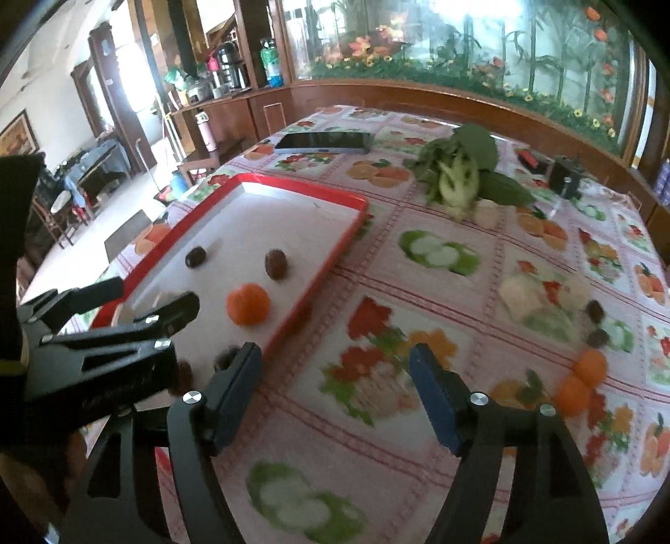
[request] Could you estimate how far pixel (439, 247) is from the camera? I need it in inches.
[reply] around 9.4in
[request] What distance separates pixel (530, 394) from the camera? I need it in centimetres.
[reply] around 14.2cm
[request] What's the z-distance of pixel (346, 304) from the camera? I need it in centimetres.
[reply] around 21.4cm
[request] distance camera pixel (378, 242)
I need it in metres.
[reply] around 0.252m
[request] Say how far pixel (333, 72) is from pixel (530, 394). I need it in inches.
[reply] around 55.6in
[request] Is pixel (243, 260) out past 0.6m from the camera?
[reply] no
